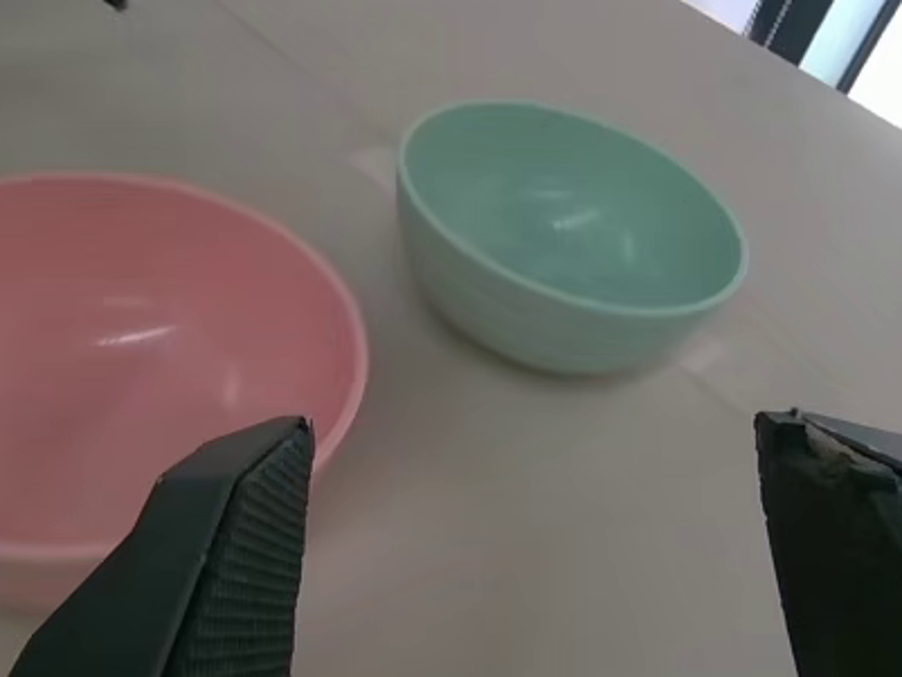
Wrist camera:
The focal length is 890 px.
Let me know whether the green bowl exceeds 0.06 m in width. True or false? true
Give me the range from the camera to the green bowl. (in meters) 0.375
